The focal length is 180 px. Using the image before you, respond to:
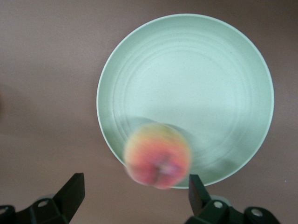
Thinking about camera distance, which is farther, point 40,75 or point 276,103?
point 40,75

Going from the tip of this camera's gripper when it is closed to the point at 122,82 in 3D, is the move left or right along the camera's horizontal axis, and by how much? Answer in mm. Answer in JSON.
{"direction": "left", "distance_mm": 28}

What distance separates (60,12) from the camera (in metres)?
0.261

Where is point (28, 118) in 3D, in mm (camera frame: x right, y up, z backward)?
(-195, -9, -288)

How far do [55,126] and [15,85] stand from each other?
91 mm

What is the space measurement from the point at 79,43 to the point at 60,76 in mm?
58

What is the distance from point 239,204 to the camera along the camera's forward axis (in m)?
0.269

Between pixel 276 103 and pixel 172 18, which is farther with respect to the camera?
pixel 276 103

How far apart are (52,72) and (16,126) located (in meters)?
0.110

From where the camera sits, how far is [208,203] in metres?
0.106

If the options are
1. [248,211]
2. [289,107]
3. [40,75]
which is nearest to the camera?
[248,211]

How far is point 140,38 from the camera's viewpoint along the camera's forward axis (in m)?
0.231

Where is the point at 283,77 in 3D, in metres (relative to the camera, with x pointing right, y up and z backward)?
(0.181, 0.048, -0.242)

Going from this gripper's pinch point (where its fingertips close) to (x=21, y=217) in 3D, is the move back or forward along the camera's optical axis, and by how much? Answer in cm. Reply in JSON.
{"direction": "back", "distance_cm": 6.3}

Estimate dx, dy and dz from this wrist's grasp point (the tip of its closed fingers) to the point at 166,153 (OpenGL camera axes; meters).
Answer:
(0.030, 0.010, -0.055)

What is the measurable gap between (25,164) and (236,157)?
33.2 cm

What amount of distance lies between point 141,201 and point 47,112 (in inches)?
8.05

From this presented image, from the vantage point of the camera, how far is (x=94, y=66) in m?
0.266

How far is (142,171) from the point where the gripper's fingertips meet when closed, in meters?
0.058

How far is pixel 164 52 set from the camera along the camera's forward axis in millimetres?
247

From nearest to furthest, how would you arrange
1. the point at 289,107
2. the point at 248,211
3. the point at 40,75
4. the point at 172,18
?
the point at 248,211 → the point at 172,18 → the point at 289,107 → the point at 40,75

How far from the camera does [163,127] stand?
0.248 metres

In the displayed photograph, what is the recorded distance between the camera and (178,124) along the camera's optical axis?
0.857 ft

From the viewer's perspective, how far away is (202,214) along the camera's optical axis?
0.095 metres

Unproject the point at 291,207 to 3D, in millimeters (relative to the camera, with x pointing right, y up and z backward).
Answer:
(206, -138, -262)

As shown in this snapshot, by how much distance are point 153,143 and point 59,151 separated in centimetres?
16.8

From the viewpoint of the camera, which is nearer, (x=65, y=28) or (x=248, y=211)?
(x=248, y=211)
